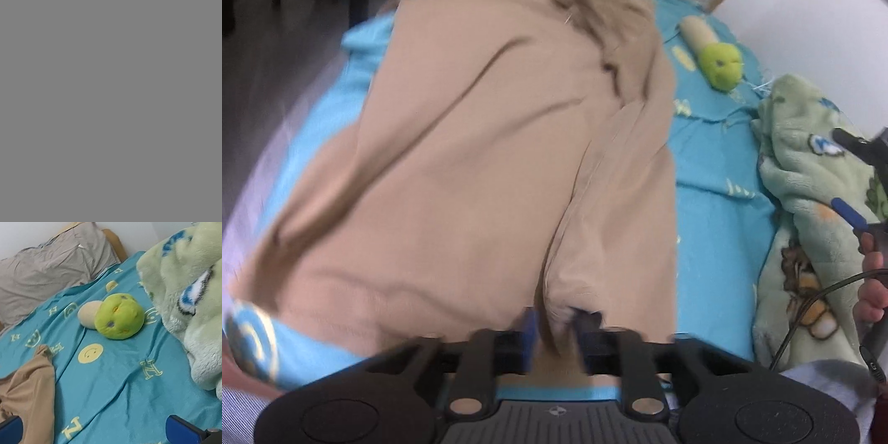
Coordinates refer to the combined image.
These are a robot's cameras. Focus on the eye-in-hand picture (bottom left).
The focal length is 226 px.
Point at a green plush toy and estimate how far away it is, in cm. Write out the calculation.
Location: (118, 315)
Opposite edges: (105, 298), (119, 339)
Size in pixels = sqrt((119 - 105)**2 + (339 - 298)**2) = 43 px
Actual size ~ 10.7 cm
Depth = focal length * actual size / size in pixels = 226 * 10.7 / 43 = 56.2 cm
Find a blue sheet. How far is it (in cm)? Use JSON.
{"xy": [115, 382], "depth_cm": 43.2}
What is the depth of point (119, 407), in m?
0.37
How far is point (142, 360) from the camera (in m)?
0.46
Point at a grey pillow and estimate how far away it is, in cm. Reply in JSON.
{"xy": [48, 268], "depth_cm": 99.4}
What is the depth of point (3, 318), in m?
1.10
